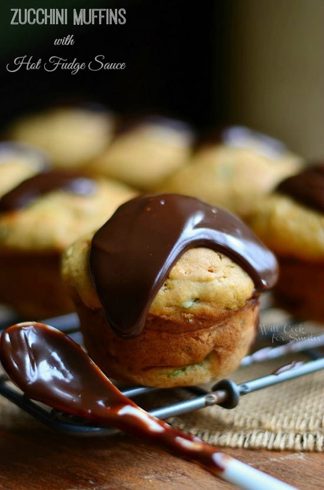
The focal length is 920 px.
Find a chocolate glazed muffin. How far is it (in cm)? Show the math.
Pixel: (168, 290)
Endpoints: (76, 307), (276, 270)
Size in the image = √((276 - 76)² + (307 - 270)²) = 203 px
Actual size ≈ 6.2 cm
Distance = focal length · actual size / size in the image = 920 · 6.2 / 203 = 28.1 cm
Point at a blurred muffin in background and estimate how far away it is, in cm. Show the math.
Pixel: (234, 169)
Endpoints: (156, 189), (300, 157)
Size in the image = √((300 - 156)² + (189 - 157)²) = 148 px
Actual size ≈ 6.7 cm
Distance = focal length · actual size / size in the image = 920 · 6.7 / 148 = 41.6 cm
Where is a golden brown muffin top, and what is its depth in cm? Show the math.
Pixel: (179, 286)
Endpoints: (62, 272), (253, 288)
Size in the image = √((253 - 62)² + (288 - 272)²) = 192 px
Actual size ≈ 5.8 cm
Distance = focal length · actual size / size in the image = 920 · 5.8 / 192 = 27.8 cm
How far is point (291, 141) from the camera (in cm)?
56.4
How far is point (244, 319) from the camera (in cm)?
29.0
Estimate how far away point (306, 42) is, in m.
0.53
